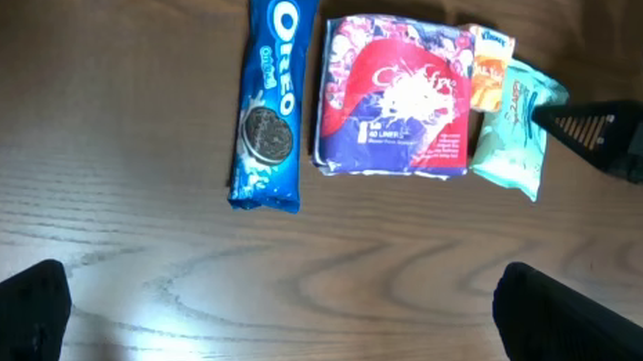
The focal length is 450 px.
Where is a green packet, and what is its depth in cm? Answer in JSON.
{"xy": [510, 154], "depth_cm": 41.6}
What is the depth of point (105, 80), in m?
0.332
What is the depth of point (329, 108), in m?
0.342
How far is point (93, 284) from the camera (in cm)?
34.3
